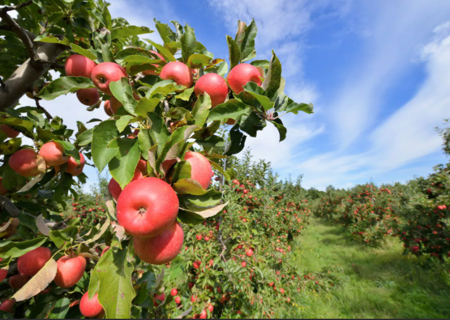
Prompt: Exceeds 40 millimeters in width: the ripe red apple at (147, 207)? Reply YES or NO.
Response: YES.

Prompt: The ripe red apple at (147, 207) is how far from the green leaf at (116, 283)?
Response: 120 millimeters.

